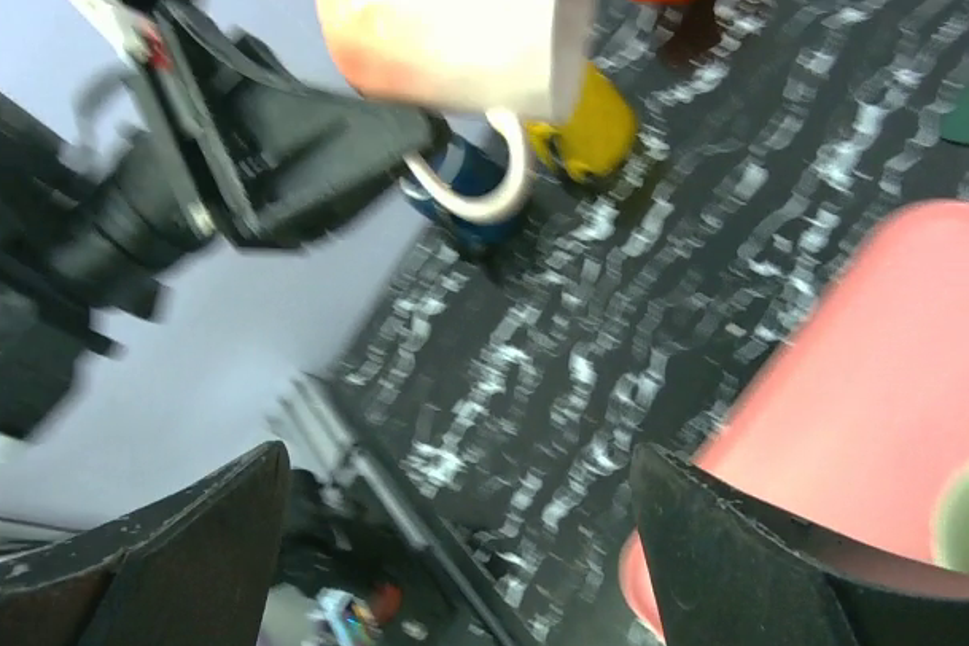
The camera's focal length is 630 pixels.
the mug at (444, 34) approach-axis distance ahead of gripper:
15 cm.
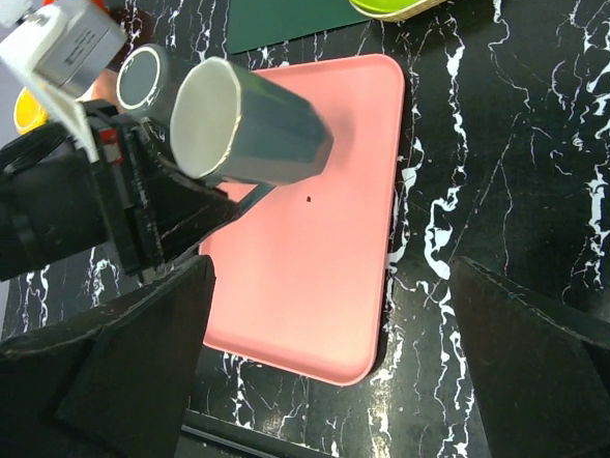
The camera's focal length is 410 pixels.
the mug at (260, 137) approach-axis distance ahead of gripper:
13 cm.
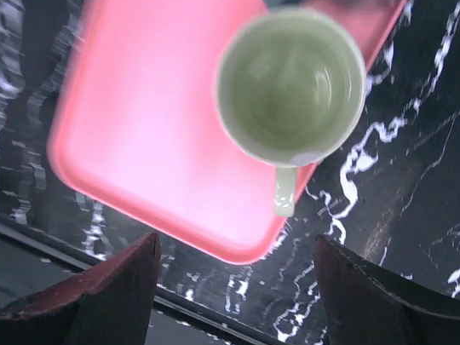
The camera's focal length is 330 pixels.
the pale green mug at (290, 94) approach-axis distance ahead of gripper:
15 cm.
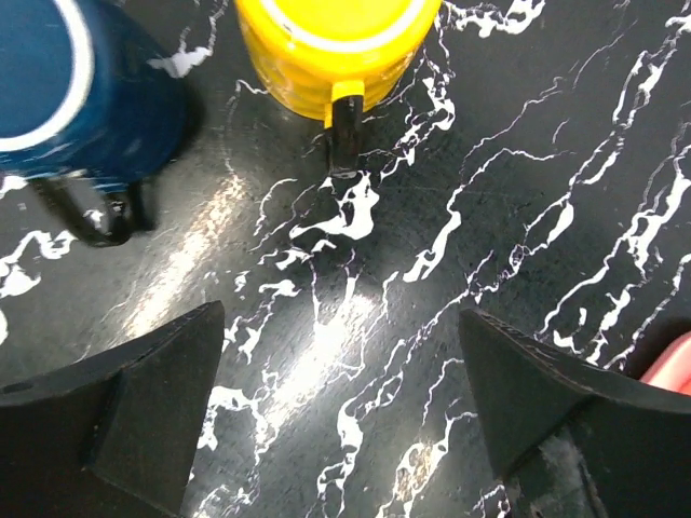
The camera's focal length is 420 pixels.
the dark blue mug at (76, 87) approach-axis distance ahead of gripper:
6 cm.
